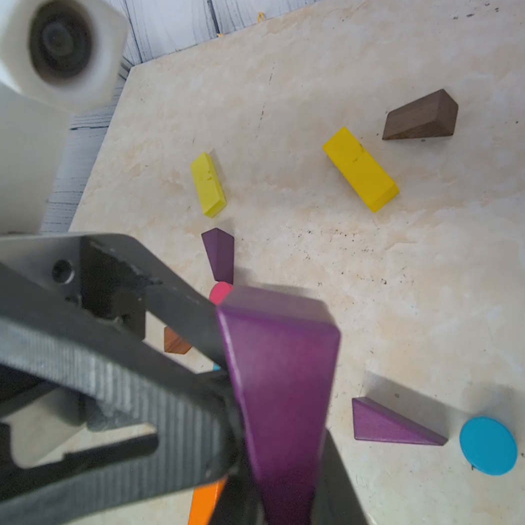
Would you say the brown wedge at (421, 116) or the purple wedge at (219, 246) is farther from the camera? purple wedge
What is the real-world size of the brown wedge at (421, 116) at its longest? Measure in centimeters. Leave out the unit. 6.1
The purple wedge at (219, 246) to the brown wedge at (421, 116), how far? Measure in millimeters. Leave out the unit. 231
